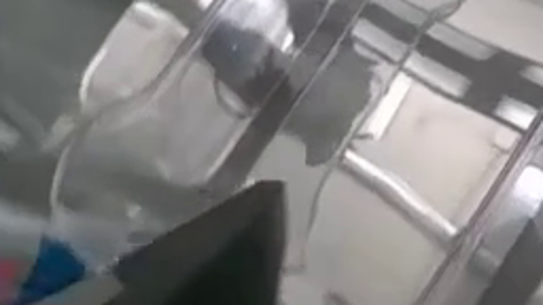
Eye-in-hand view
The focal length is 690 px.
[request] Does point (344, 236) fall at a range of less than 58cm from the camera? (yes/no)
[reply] yes
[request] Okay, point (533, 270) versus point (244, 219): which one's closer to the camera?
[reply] point (244, 219)
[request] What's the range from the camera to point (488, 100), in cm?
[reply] 34.0cm
